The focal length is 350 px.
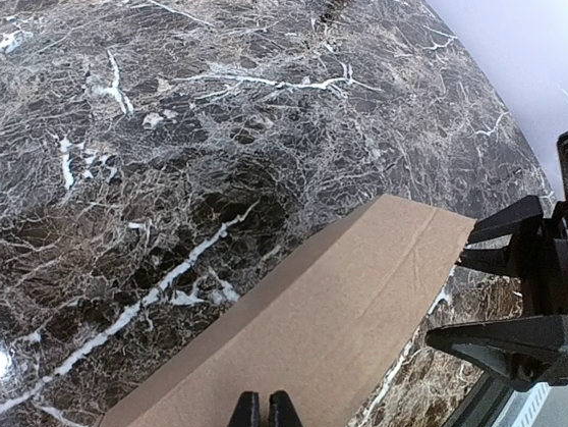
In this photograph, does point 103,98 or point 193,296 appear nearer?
point 193,296

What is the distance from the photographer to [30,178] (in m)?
0.18

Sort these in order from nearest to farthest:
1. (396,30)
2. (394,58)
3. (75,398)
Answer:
(75,398) < (394,58) < (396,30)

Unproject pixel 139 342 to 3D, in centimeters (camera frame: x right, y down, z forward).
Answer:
(-8.3, 7.6, 18.2)

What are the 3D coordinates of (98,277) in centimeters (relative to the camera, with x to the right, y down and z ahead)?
(-11.0, 3.8, 18.5)

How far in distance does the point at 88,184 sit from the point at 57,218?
3.0 cm

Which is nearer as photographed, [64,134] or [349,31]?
[64,134]

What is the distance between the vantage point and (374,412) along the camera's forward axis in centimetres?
22.6

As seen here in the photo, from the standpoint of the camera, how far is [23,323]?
0.510 ft

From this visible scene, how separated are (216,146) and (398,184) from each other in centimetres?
17.4

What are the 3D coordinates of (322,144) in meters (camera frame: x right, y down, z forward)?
(0.033, -0.060, 0.297)

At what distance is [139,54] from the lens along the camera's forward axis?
0.836 ft

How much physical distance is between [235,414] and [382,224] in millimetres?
106

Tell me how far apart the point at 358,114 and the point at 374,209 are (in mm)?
200

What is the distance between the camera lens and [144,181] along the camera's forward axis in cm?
21.9

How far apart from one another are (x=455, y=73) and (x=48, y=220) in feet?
1.87

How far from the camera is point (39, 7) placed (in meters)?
0.23

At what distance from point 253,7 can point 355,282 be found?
33.0cm

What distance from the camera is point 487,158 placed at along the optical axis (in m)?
0.43

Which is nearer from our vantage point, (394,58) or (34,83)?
(34,83)

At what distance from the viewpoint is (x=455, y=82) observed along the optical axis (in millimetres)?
473

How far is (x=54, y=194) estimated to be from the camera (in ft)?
0.62

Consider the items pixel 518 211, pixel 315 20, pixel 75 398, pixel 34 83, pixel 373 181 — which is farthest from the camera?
pixel 315 20
